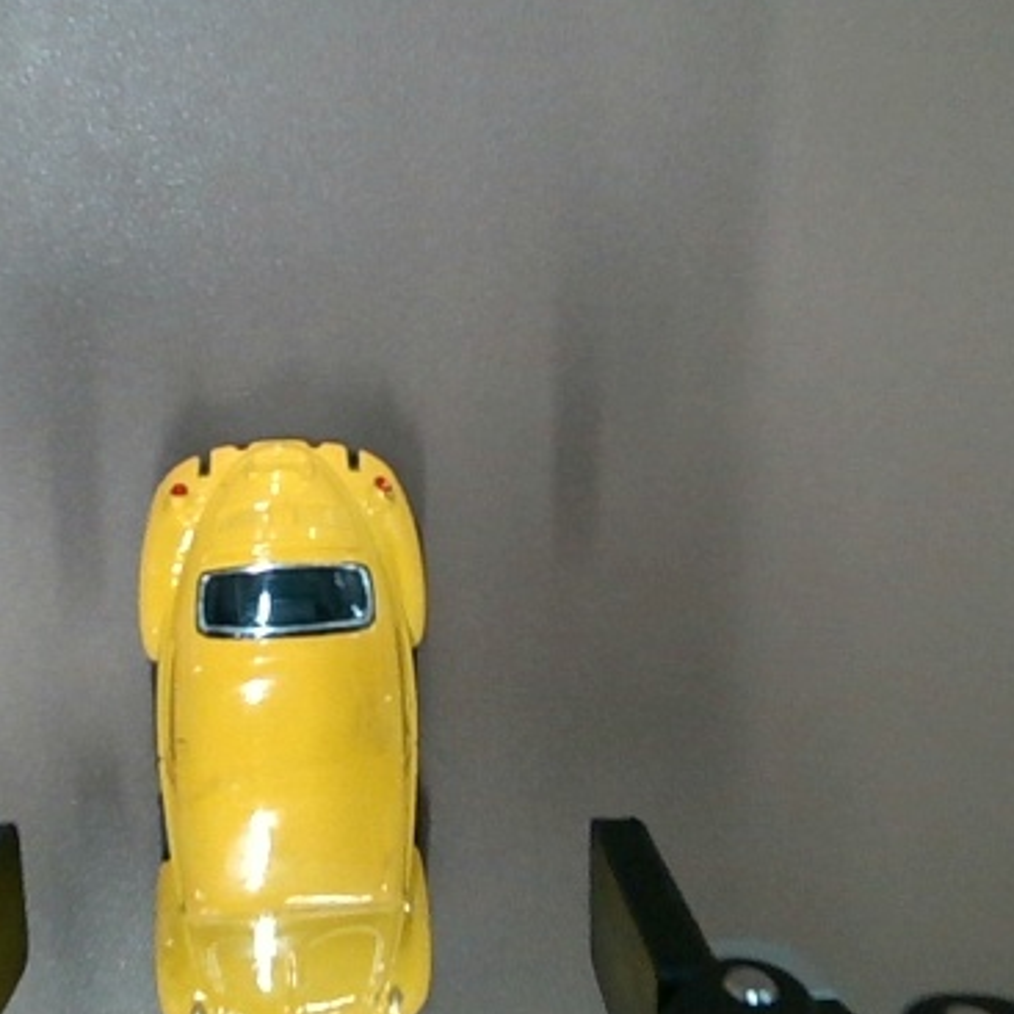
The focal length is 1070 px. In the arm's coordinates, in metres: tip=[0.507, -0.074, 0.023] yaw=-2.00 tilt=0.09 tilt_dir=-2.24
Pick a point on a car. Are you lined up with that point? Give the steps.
Car: pixel (285, 739)
Where the gripper would land: (308, 837)
Gap right in the image ≈ -0.003 m
Gap up in the image ≈ 0.016 m
Image right, in the arm's axes = (cos(yaw), sin(yaw)) = (cos(-2.00), sin(-2.00)) = (-0.416, -0.909)
Image up, in the arm's axes = (-sin(yaw), cos(yaw)) = (0.909, -0.416)
Move = gap right × image right + gap up × image up = -0.003 × (-0.416, -0.909) + 0.016 × (0.909, -0.416) = (0.016, -0.004) m
New position = tip + move = (0.507, -0.074) + (0.016, -0.004) = (0.523, -0.078) m
Distance to move = √(0.016² + (-0.004)²) = 0.016 m
Lined up (within 0.02 m)? 0.016 < 0.02, so yes
